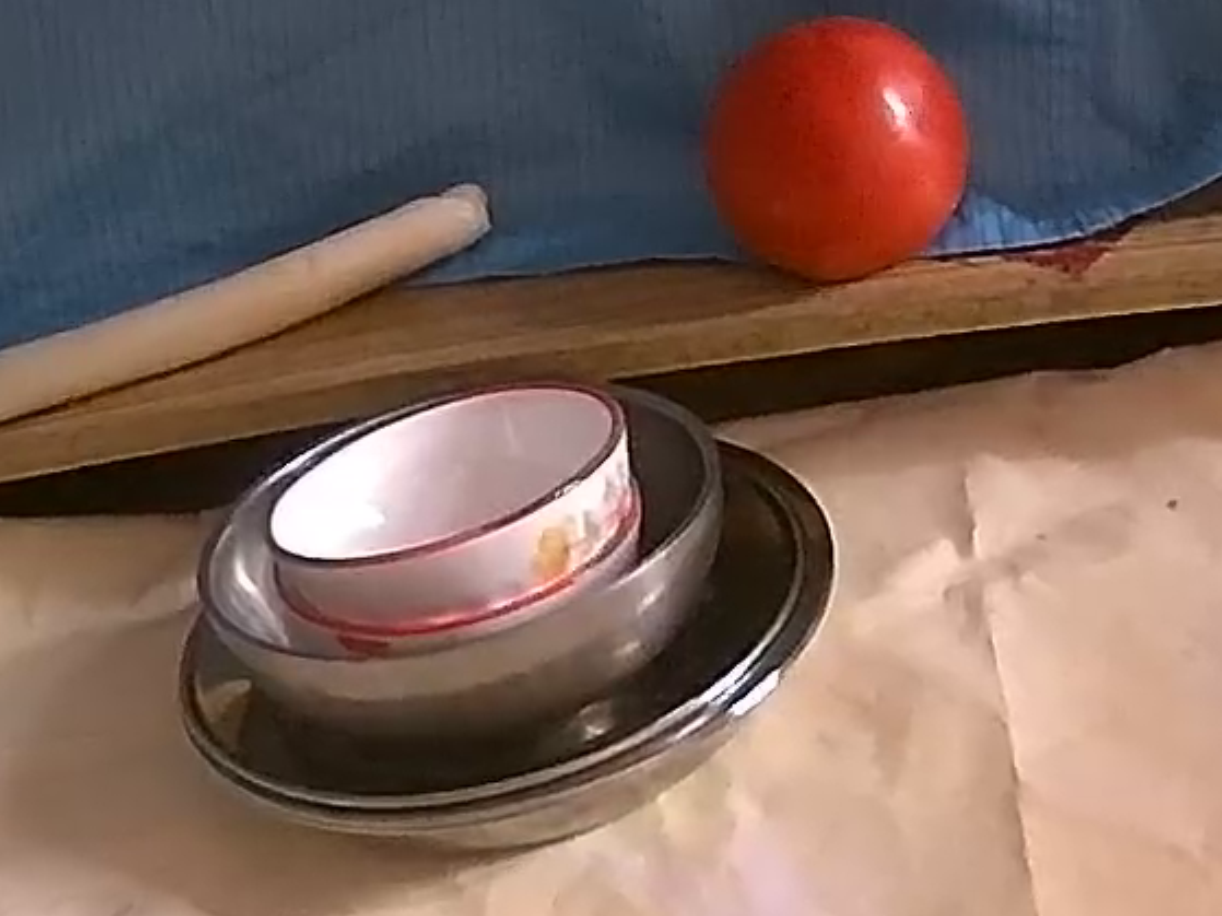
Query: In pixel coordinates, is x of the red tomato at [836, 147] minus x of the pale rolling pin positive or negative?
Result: Positive
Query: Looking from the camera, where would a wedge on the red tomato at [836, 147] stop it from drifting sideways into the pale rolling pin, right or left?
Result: Left
